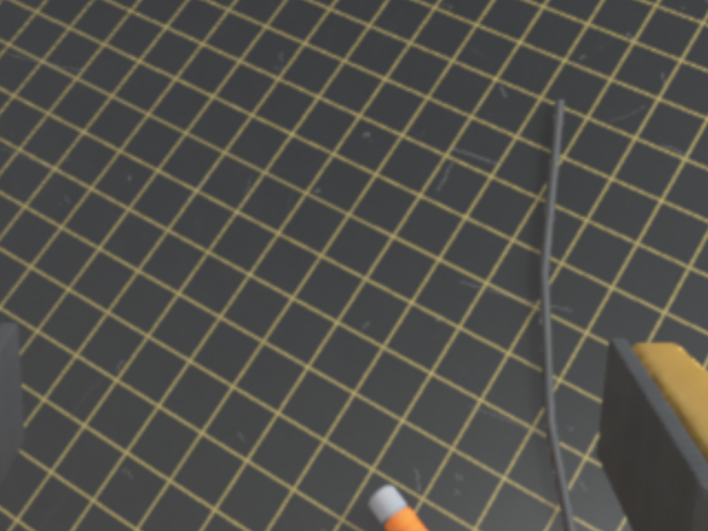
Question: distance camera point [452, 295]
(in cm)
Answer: 36.1 cm

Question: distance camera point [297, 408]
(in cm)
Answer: 35.1 cm

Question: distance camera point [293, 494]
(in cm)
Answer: 34.0 cm

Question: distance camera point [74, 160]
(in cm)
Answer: 40.2 cm

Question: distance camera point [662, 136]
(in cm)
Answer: 37.5 cm

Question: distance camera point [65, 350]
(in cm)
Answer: 37.0 cm

